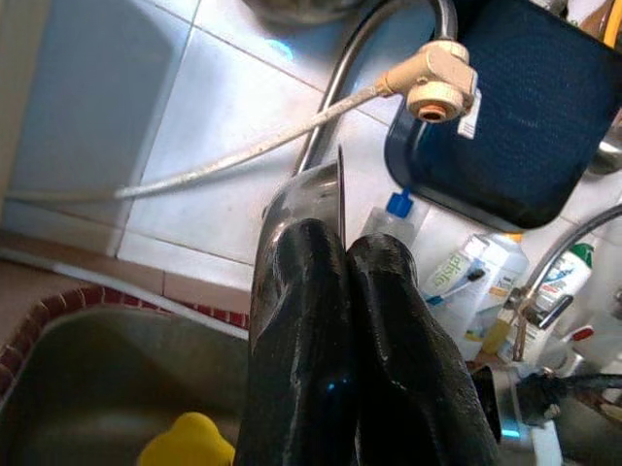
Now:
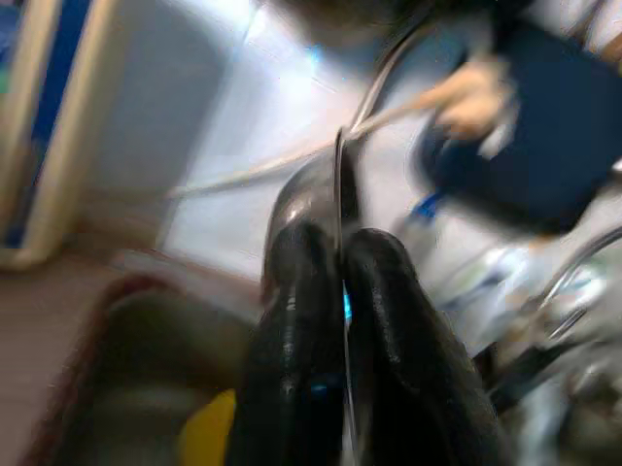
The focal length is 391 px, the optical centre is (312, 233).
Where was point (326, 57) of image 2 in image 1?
[284, 40]
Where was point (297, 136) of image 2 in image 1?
[258, 127]
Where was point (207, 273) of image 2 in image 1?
[167, 279]
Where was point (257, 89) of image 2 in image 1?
[210, 77]
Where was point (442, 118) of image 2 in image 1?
[406, 98]
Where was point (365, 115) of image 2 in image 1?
[332, 99]
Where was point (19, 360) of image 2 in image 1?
out of view
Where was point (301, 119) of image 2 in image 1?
[261, 109]
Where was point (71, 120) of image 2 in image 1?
out of view
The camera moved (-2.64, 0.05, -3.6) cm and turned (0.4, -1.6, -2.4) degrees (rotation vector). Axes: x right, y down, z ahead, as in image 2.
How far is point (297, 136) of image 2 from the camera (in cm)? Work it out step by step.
Same point in image 1: (258, 127)
Lens distortion: small
Corrected for the turn = (258, 127) rotated by (-0.4, 1.6, 2.4) degrees = (274, 128)
Parallax in x = 274 − 297 = -23 px
Pixels from centre = 274 − 312 = -38 px
Depth = (focal length × move right − pixels from centre × move ahead) ÷ parallax = (391 × (-2.64) − (-38) × (-3.6)) ÷ (-23) = (-1032.24 − 136.8) ÷ (-23) = -1169.04 ÷ (-23) = 50.8 cm
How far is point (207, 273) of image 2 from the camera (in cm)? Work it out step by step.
Same point in image 1: (167, 279)
Lens distortion: small
Corrected for the turn = (167, 279) rotated by (-0.4, 1.6, 2.4) degrees = (177, 275)
Parallax in x = 177 − 207 = -30 px
Pixels from centre = 177 − 312 = -135 px
Depth = (focal length × move right − pixels from centre × move ahead) ÷ parallax = (391 × (-2.64) − (-135) × (-3.6)) ÷ (-30) = (-1032.24 − 486) ÷ (-30) = -1518.24 ÷ (-30) = 50.6 cm
